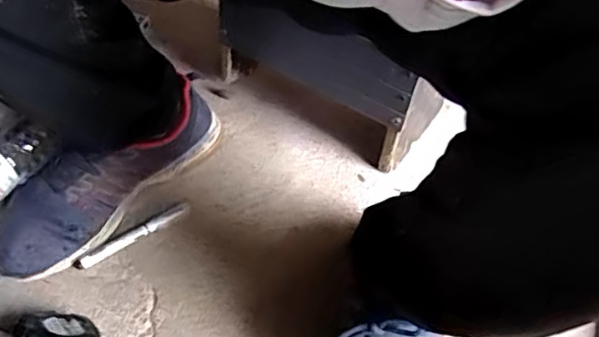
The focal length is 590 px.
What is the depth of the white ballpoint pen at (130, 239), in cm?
63.7
